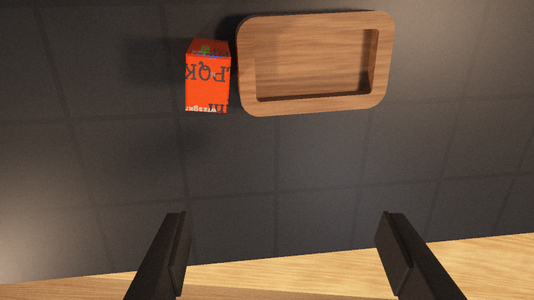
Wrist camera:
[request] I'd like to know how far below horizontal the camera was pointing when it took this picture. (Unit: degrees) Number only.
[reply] 63
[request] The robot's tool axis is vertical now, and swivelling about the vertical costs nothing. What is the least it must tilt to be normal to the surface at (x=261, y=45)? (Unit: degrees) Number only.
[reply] 0
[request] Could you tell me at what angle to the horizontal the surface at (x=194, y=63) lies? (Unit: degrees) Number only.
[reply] 0
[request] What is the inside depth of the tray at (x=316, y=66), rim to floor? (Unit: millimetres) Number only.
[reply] 8
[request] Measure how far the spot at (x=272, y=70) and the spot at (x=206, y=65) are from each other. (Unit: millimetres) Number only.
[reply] 56
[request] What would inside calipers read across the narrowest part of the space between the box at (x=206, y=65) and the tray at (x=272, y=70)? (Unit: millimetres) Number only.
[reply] 4
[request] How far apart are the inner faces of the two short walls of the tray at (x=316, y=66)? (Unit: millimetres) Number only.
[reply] 64
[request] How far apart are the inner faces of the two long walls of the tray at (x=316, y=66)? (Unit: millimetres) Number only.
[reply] 34
